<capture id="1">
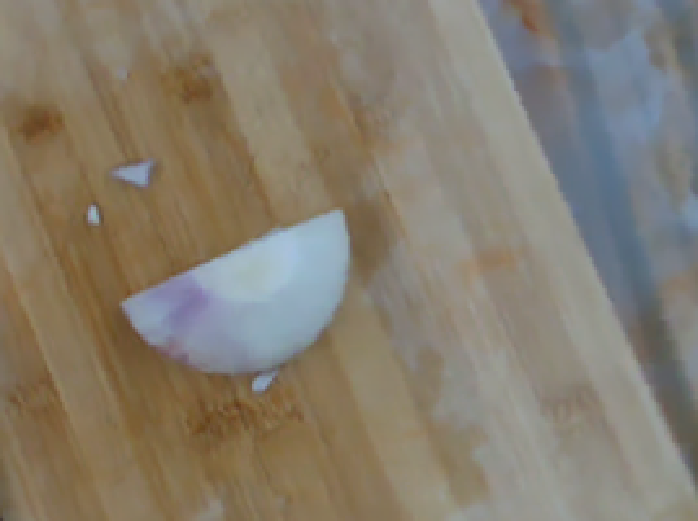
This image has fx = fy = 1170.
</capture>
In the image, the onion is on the left.
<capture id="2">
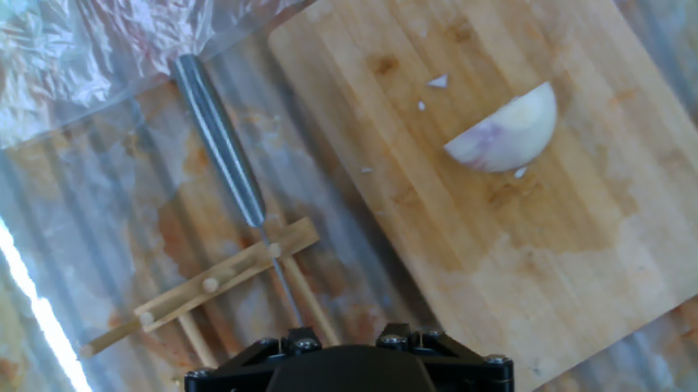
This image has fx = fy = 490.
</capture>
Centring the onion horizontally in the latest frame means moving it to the left.
